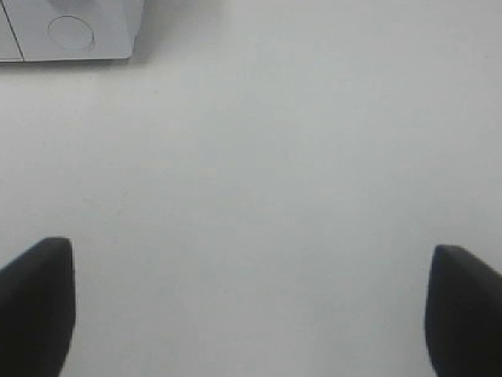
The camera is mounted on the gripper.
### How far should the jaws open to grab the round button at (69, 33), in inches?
1.4 in

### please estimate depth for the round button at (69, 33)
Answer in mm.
498 mm

